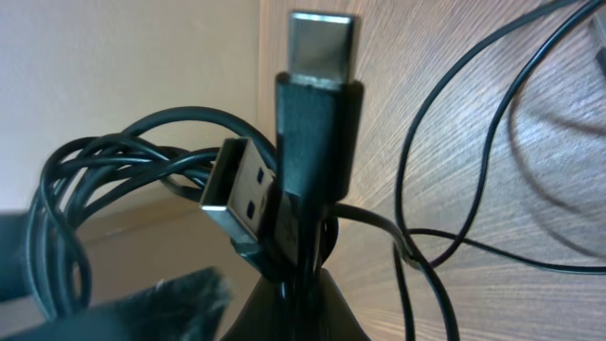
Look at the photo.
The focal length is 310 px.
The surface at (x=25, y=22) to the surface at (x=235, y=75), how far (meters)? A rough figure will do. 0.34 m
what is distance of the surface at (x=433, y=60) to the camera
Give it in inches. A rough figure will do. 8 in
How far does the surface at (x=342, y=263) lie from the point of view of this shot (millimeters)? 507 mm
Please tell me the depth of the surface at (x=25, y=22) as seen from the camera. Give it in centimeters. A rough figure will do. 41 cm
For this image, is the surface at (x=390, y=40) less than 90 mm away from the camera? No
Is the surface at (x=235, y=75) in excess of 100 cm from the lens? No
